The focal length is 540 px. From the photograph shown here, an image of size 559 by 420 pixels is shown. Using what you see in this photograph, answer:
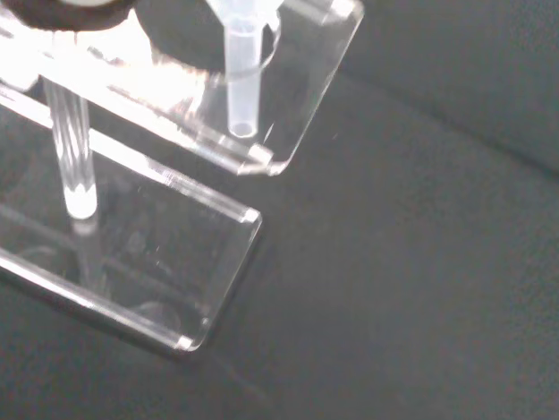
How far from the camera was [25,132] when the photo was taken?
347 mm

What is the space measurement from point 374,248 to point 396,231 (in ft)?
0.077

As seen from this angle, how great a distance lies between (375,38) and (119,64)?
345 mm

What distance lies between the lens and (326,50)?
18.4 cm

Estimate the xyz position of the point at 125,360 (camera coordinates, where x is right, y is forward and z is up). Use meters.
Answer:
(-0.084, 0.302, -0.083)

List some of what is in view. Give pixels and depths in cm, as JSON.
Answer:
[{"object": "stand", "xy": [201, 293], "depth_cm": 32.8}, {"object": "funnel stem", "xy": [241, 77], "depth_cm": 16.9}]

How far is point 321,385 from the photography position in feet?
1.061

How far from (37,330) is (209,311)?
0.093 metres

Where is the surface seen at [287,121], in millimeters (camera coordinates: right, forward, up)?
(2, 167, 27)

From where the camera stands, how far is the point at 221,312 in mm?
327

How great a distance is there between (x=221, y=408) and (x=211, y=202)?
12.7 cm

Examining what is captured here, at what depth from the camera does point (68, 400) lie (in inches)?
11.28

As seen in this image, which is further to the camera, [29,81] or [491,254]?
[491,254]

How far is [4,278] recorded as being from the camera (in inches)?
12.02

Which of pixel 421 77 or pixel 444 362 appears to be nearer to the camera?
pixel 444 362

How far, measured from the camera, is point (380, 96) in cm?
43.9

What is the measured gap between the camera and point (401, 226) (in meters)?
0.389
